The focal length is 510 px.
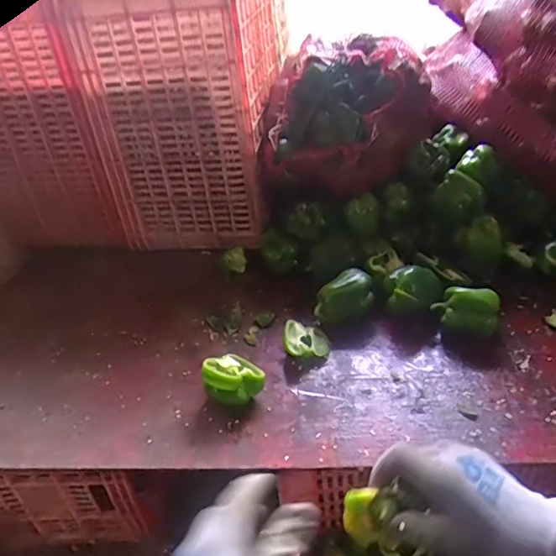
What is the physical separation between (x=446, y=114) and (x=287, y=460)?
2.472ft

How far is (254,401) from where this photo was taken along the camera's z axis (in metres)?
0.745

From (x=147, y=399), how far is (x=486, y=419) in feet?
1.583

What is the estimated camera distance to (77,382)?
2.640 ft

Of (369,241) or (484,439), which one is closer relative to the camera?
(484,439)

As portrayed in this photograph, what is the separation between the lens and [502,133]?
97.7cm

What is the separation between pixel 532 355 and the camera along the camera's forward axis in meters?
0.766

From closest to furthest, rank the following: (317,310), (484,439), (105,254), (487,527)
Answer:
(487,527) → (484,439) → (317,310) → (105,254)

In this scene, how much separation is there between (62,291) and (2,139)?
0.328 metres

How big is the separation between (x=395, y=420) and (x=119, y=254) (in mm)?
659

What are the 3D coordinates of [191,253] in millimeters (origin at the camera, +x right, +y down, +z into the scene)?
(-180, -52, 1067)

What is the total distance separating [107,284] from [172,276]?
0.410 feet

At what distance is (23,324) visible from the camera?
3.138 ft

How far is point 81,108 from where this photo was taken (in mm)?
957

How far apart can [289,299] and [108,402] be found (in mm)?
356

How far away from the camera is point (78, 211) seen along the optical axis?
41.73 inches

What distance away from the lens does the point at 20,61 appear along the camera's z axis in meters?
0.947

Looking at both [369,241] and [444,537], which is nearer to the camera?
[444,537]

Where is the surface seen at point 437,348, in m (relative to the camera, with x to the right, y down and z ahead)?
(0.251, 0.110, 0.802)

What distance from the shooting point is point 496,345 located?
0.781 m

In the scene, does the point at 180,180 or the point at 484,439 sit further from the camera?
the point at 180,180

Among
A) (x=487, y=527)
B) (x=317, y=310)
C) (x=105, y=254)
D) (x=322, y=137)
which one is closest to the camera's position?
(x=487, y=527)

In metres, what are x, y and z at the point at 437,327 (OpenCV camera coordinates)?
(0.255, 0.080, 0.813)
